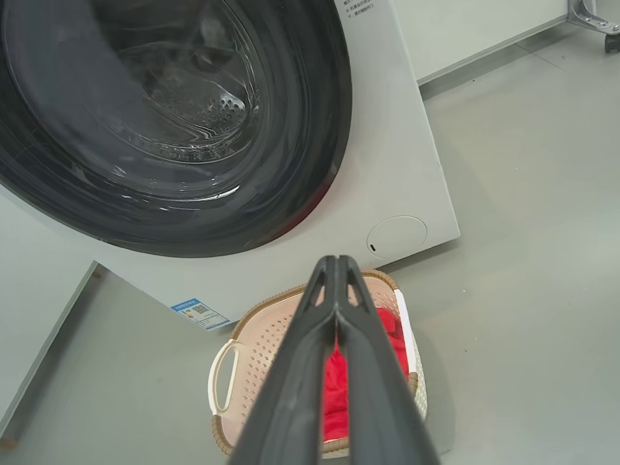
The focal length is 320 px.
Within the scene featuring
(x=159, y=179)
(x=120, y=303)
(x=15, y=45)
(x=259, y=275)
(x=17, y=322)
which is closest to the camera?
(x=15, y=45)

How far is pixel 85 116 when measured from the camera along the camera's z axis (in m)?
0.482

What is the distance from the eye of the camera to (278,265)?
0.617 meters

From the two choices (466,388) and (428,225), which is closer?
(466,388)

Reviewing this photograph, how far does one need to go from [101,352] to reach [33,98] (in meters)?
0.842

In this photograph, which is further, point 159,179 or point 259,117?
point 159,179

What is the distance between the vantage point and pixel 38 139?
0.462m

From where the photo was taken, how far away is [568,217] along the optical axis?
0.532 metres

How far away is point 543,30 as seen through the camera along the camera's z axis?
1032 mm

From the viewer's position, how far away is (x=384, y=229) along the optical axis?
1.850ft

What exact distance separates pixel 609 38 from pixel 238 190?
42.48 inches

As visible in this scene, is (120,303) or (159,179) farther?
(120,303)

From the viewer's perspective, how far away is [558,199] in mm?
568

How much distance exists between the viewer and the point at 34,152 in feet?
1.527

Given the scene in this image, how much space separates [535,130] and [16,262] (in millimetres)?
1502

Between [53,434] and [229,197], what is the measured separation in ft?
2.924

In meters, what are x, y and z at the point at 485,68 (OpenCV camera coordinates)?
(0.600, -0.563, 1.061)

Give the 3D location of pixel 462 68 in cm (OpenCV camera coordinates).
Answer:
(55.3, -59.6, 113.8)

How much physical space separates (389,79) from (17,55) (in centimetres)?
43.6

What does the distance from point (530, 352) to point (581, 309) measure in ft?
0.339

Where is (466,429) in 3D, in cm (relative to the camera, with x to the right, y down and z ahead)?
(21.4, 27.2, 39.4)

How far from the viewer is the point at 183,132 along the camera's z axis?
0.513 metres

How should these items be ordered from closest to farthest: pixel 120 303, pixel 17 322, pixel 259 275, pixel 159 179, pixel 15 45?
pixel 15 45 → pixel 159 179 → pixel 259 275 → pixel 17 322 → pixel 120 303
